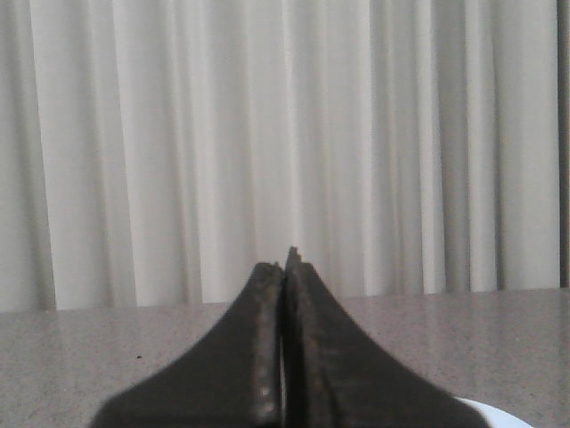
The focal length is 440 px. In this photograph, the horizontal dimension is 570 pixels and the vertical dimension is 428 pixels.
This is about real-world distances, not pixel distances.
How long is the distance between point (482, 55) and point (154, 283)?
28.81 inches

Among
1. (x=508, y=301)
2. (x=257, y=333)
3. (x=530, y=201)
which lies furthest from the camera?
(x=530, y=201)

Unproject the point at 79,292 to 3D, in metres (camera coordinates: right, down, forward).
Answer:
(-0.402, 0.192, 0.858)

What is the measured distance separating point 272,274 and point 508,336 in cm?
63.1

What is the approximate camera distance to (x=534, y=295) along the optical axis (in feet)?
2.534

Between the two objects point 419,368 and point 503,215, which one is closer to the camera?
point 419,368

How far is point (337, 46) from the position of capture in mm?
795

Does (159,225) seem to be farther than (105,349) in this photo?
Yes

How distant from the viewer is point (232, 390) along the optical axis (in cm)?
6.2

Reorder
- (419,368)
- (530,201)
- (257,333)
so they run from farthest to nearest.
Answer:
(530,201) → (419,368) → (257,333)

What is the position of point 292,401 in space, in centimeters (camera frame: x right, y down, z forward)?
(0.1, 4.4, 9.2)

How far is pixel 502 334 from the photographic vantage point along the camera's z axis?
0.631 metres

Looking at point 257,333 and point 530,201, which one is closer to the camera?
point 257,333

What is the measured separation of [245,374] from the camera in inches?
2.62

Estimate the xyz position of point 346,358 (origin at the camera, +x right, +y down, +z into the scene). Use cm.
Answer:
(1.0, 2.7, 7.3)

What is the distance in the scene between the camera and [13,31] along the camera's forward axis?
828 millimetres

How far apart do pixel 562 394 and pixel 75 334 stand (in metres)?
0.702

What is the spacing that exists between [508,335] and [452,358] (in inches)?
4.56

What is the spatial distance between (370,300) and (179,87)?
53.0cm

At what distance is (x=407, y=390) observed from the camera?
0.210 feet

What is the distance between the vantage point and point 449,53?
0.797 metres

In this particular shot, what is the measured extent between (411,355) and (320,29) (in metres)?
0.567

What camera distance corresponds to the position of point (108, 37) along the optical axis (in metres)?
0.813
